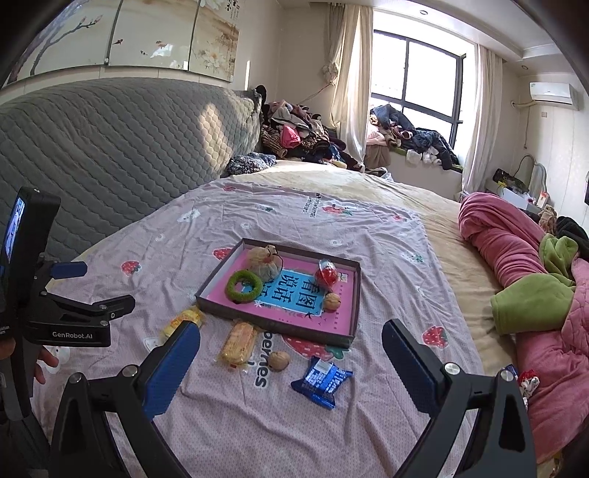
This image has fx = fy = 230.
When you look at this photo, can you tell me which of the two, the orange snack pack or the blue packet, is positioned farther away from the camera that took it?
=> the orange snack pack
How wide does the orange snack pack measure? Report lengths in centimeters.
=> roughly 4.7 cm
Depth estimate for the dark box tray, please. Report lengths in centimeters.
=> roughly 37.6 cm
